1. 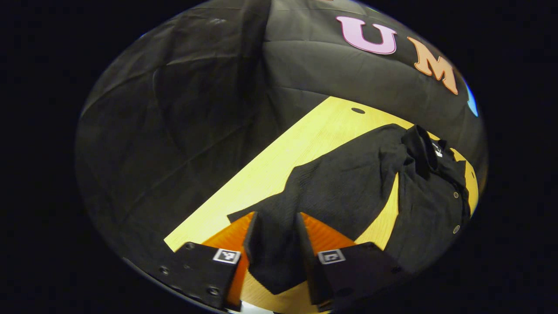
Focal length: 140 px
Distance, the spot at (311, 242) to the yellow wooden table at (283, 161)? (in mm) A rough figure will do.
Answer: 133 millimetres.
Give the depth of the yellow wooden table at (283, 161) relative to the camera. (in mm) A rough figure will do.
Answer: 194 millimetres.
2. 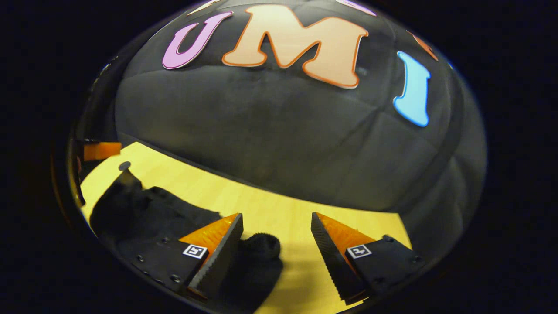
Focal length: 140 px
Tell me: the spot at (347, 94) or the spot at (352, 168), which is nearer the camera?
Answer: The spot at (347, 94).
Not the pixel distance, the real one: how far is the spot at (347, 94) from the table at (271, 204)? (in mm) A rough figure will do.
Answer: 369 millimetres.
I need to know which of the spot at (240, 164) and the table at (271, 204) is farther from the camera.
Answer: The spot at (240, 164).
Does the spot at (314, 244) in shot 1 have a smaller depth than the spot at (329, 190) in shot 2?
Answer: Yes.
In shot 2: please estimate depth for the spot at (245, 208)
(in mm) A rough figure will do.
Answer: 300 millimetres.
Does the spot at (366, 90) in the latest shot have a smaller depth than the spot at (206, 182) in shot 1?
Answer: Yes.
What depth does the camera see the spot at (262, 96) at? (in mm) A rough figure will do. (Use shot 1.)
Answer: 637 millimetres.
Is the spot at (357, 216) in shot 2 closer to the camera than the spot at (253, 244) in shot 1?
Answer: No.
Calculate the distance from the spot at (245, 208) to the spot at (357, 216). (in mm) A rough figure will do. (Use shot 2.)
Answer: 315 millimetres.
